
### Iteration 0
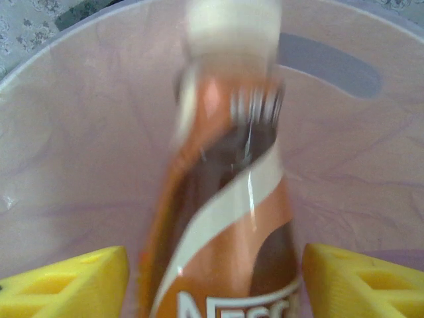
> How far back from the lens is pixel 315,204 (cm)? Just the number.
28.2
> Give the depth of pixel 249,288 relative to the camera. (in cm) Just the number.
6.9
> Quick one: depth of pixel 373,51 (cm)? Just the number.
15.7

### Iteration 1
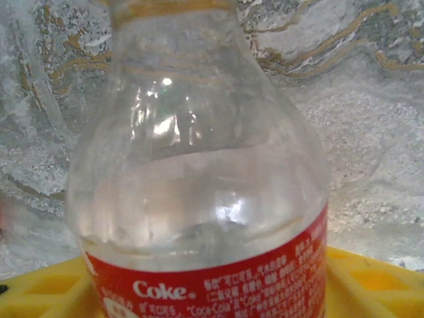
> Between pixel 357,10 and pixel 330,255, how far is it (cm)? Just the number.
7.4
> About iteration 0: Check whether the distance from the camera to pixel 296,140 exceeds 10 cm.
yes

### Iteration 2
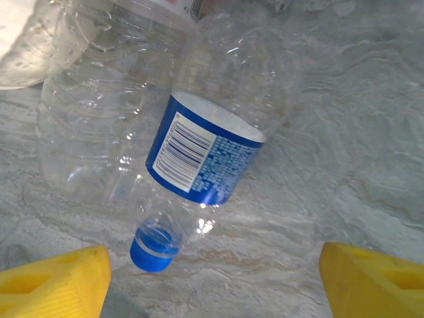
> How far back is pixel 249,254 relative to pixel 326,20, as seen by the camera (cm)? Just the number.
4.1
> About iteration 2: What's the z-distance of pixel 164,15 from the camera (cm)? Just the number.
14.8
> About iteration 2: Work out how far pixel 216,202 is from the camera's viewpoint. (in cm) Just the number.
14.1
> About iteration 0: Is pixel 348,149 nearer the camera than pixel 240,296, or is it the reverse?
pixel 240,296
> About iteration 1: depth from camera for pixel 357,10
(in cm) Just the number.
7.5
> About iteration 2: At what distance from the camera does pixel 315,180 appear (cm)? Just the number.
17.3
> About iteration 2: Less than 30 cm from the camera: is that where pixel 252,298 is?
yes
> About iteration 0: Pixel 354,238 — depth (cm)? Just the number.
23.5
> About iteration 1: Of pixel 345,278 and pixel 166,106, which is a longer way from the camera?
pixel 166,106
